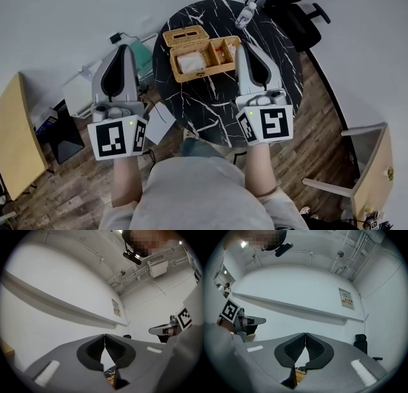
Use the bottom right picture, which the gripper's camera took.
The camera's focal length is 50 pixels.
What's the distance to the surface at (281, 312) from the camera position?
0.829 metres
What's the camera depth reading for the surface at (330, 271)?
1.267 metres
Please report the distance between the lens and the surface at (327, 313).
0.786 metres
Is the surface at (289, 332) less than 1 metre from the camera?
Yes
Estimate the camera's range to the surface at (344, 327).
0.821 metres
